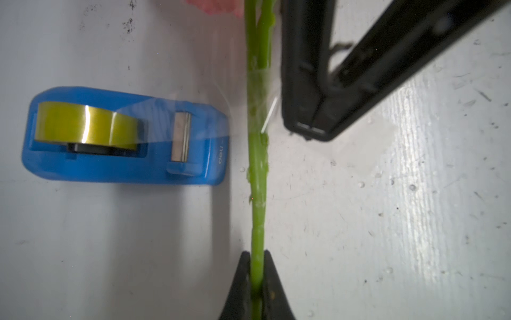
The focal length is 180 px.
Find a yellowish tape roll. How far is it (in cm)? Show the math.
Position in the image: (68, 122)
Edges: (86, 143), (89, 106)
Size in the image = √((89 - 86)² + (143 - 106)²) = 37 px
Physical size ≈ 1.8 cm
Distance from the camera = focal length · physical size / size in the image = 180 · 1.8 / 37 = 8.8 cm
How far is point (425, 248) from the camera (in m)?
0.108
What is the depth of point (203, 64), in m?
0.146
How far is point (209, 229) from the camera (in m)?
0.133
